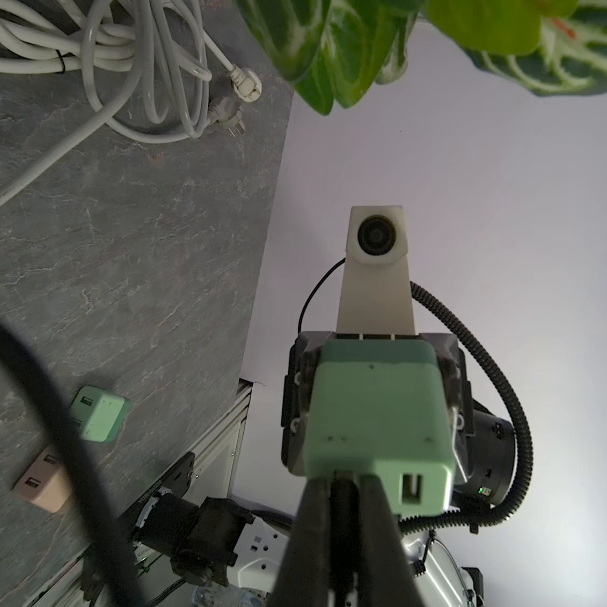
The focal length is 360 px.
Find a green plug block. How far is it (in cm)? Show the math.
Location: (100, 408)
Edge pixels: (72, 402), (120, 426)
Apparent size = sqrt((120 - 72)^2 + (426 - 402)^2) = 54 px
True size ≈ 4.8 cm
Distance from the camera = focal length * true size / apparent size = 360 * 4.8 / 54 = 32.0 cm
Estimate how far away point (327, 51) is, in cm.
11.1
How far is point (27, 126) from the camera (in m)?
0.234
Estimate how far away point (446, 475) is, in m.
0.089
